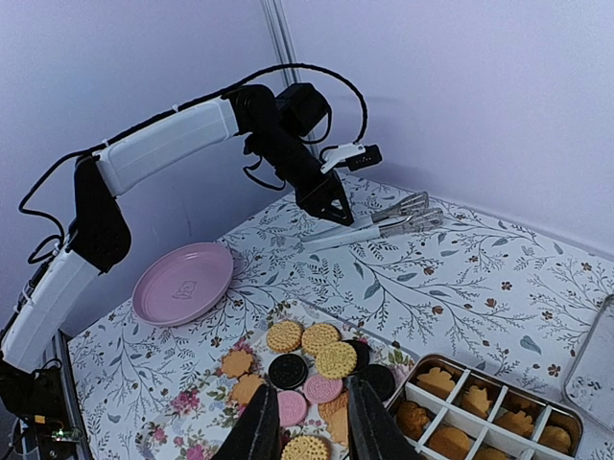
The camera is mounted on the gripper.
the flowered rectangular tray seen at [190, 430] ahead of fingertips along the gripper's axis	0.125 m.
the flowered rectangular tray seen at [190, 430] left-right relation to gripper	Left.
